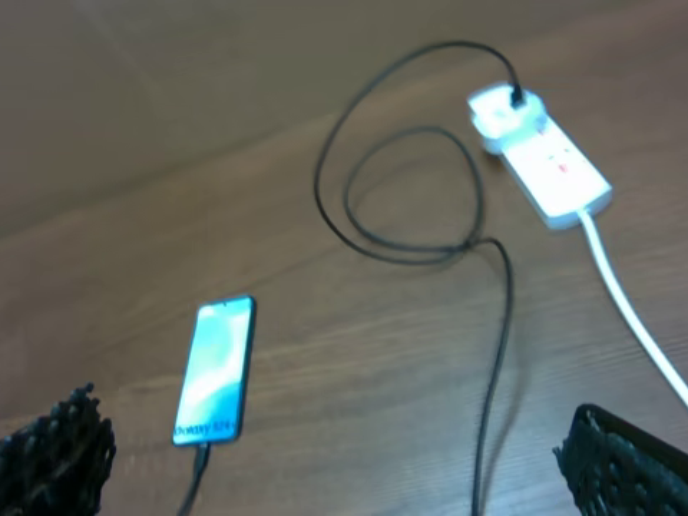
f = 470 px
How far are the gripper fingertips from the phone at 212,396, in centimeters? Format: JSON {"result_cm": 41}
